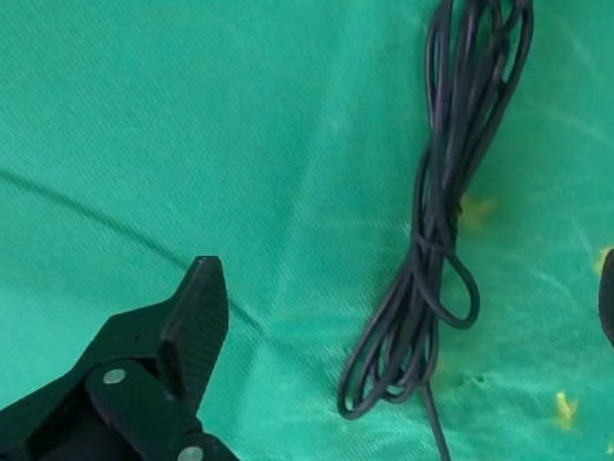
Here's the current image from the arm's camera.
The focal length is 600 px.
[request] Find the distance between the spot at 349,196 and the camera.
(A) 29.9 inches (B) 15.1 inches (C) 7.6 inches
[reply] (C)
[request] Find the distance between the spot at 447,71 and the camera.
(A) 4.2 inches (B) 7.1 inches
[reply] (B)
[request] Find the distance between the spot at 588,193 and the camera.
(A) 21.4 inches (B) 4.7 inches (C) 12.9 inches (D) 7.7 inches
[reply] (D)
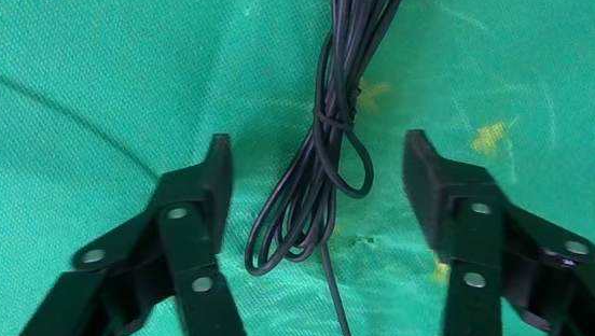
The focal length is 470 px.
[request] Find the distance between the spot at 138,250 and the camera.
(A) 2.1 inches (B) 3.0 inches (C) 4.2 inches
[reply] (C)
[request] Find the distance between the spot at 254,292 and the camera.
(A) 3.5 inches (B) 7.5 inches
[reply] (B)
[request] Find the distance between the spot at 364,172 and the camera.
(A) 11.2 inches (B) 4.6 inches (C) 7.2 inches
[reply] (C)
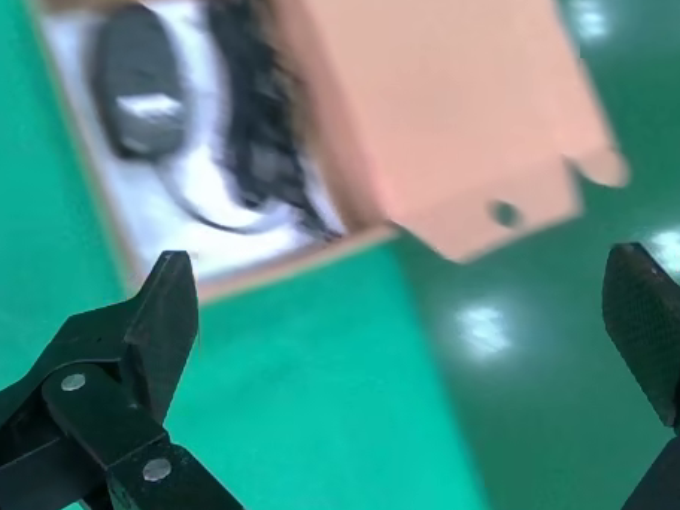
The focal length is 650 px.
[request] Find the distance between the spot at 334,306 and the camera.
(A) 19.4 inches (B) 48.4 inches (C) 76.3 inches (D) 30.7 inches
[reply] (A)
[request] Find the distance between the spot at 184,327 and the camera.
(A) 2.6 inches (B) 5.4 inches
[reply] (B)
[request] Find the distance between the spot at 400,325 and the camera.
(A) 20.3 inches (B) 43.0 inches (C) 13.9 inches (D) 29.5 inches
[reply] (A)
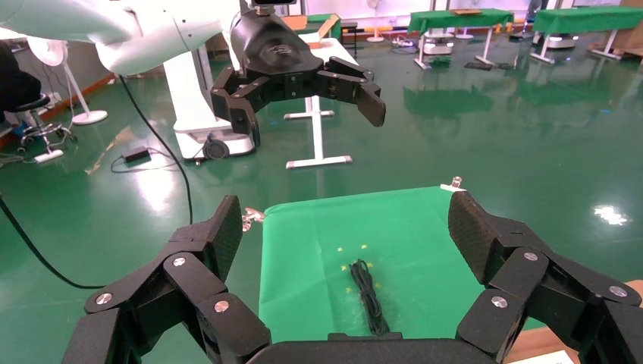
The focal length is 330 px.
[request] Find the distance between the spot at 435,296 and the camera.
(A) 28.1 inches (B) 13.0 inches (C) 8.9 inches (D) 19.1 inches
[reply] (A)
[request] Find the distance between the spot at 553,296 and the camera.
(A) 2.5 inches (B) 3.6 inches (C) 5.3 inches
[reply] (B)
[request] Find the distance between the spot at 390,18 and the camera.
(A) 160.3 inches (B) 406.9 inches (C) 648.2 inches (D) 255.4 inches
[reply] (A)
